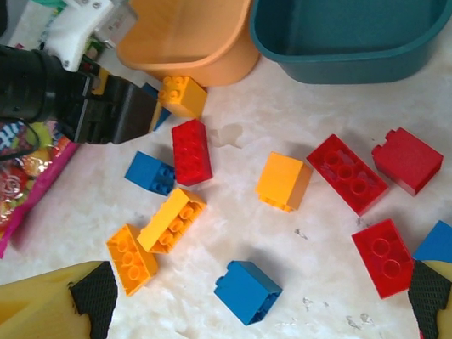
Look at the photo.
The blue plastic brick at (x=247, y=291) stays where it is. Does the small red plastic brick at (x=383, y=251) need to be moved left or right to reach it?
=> left
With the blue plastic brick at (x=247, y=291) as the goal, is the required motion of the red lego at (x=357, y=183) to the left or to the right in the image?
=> left
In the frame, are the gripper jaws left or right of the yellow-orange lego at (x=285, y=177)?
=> left
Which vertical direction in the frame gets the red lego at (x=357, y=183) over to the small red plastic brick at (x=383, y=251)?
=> down
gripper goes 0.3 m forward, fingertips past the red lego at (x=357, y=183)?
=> yes
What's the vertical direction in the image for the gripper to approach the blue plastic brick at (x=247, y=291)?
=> down
